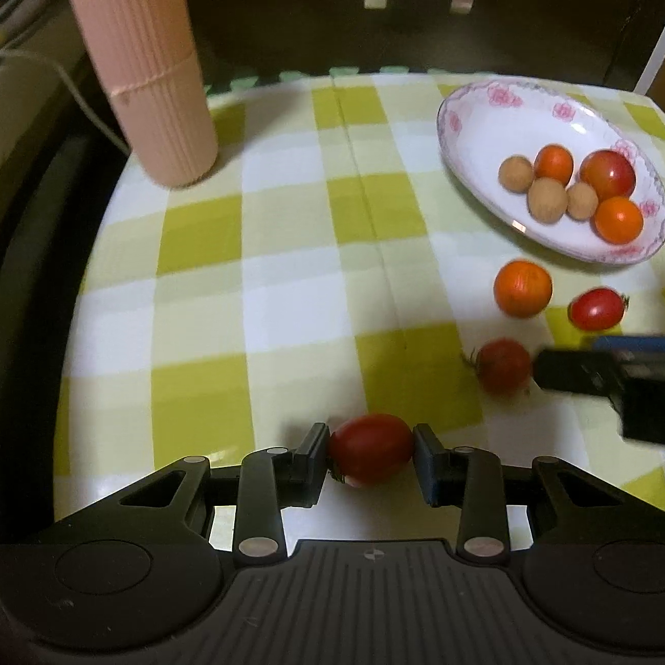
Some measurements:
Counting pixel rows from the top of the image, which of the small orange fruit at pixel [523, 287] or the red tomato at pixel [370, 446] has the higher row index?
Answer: the red tomato
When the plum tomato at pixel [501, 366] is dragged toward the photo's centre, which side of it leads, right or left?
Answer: left
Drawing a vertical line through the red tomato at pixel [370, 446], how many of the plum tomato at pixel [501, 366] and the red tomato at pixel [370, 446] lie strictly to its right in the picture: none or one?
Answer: one
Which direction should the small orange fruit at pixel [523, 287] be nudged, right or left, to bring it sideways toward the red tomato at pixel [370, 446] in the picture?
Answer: left
